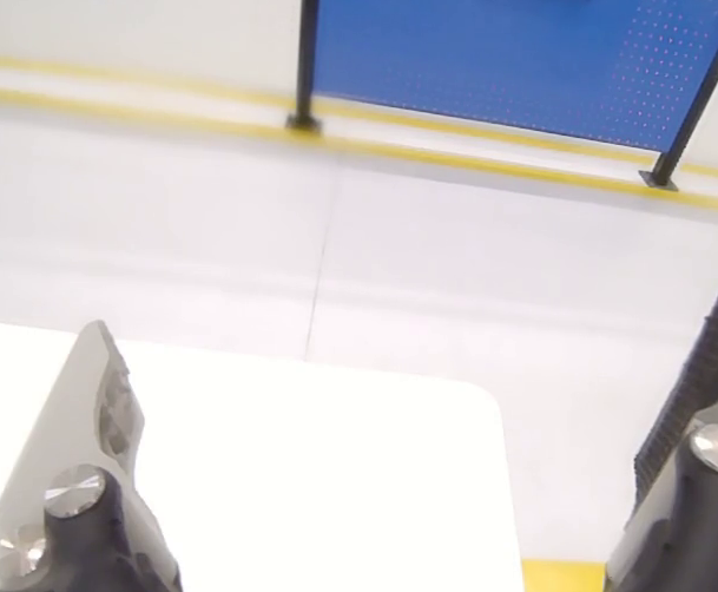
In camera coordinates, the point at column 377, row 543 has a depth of 0.39 m.
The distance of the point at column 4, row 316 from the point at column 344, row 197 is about 0.96 m.
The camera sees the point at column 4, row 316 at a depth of 1.37 m.
